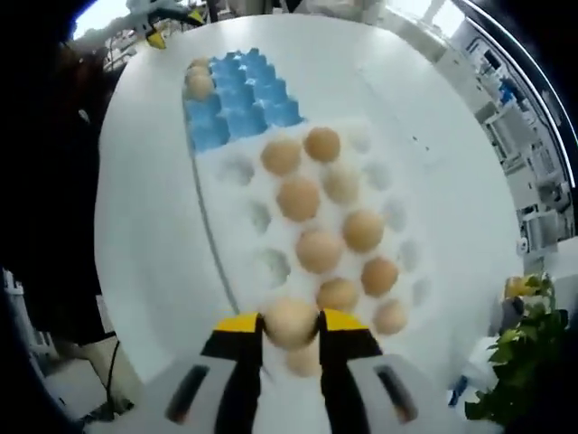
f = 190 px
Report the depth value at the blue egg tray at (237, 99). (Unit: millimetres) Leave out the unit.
214

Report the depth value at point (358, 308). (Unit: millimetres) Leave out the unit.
169

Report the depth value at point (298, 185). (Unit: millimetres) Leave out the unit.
178

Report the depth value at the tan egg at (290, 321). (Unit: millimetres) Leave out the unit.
93

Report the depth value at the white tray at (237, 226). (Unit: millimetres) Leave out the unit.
177

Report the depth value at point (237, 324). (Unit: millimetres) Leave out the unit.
87

